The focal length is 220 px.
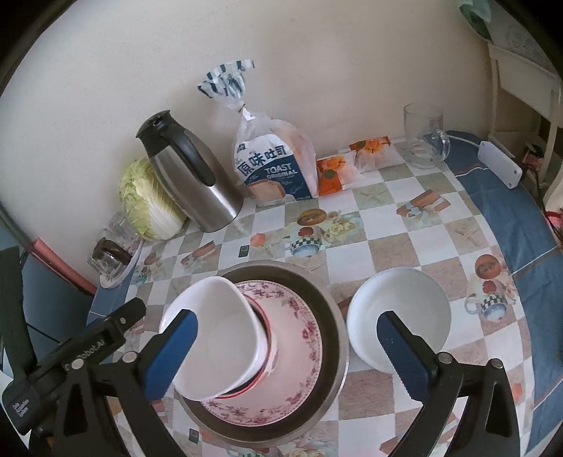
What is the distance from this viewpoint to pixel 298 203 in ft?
1.346

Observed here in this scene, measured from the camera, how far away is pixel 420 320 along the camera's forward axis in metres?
0.197

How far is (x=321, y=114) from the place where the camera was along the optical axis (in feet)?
1.318

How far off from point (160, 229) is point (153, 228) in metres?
0.016

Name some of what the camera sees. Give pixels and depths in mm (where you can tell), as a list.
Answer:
- white bowl (218,330)
- red-rimmed bowl (268,338): 183 mm
- floral plate (299,355): 221 mm
- checkered table (387,225): 311 mm

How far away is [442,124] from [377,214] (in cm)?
22.6

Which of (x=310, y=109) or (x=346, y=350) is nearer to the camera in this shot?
(x=346, y=350)

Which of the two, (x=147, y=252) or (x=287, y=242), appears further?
(x=147, y=252)

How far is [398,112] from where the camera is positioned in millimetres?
374

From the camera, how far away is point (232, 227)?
1.439 ft

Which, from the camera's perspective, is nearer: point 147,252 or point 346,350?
point 346,350

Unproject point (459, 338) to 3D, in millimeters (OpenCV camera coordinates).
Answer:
(212, 110, 182)

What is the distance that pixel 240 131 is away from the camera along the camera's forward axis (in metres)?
0.330

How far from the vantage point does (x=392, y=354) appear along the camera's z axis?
84mm

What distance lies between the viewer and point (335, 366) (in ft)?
0.587

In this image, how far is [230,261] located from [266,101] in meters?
0.339

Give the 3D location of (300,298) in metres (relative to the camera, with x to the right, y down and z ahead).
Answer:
(0.017, 0.057, 0.236)

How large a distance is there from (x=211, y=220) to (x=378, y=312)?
0.363 metres
